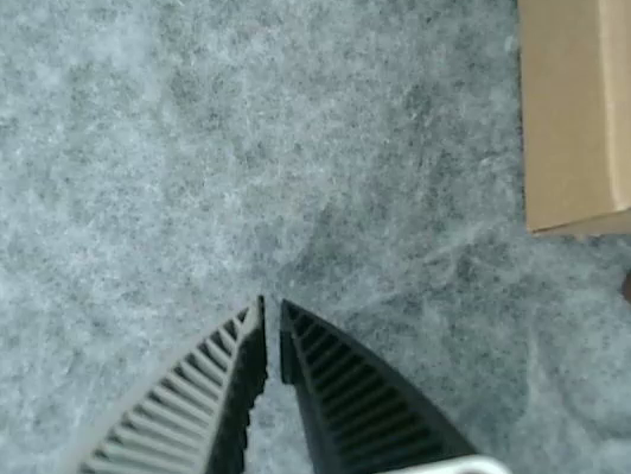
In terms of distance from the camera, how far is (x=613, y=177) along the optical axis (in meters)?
0.109

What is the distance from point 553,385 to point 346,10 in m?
0.121

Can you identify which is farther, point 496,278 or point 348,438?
point 496,278

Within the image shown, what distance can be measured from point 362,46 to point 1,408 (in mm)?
139

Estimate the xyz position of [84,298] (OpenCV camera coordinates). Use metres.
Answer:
(-0.062, 0.017, 0.145)

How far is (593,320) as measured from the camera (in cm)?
15.1

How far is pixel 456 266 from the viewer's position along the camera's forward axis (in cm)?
15.0

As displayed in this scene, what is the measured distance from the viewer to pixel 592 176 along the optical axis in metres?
0.116

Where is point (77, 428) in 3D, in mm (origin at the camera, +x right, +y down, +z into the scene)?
(-63, 51, 142)

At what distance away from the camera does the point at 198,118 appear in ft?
0.495

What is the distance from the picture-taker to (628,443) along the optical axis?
14.8cm

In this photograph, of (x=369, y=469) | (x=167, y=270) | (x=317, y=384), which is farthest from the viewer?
(x=167, y=270)

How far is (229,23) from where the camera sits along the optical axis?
154mm

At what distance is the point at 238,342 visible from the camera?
0.360 ft

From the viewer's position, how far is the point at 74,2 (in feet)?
0.499

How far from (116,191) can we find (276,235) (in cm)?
4.5

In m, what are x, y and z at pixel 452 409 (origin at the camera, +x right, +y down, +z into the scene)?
(0.038, 0.048, 0.147)

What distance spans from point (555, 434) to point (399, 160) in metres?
0.088

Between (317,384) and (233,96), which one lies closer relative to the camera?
(317,384)

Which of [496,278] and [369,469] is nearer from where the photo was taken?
[369,469]

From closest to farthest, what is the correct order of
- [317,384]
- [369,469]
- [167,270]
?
[369,469], [317,384], [167,270]

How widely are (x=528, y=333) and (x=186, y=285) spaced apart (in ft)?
0.315

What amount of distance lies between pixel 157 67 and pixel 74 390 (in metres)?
0.091
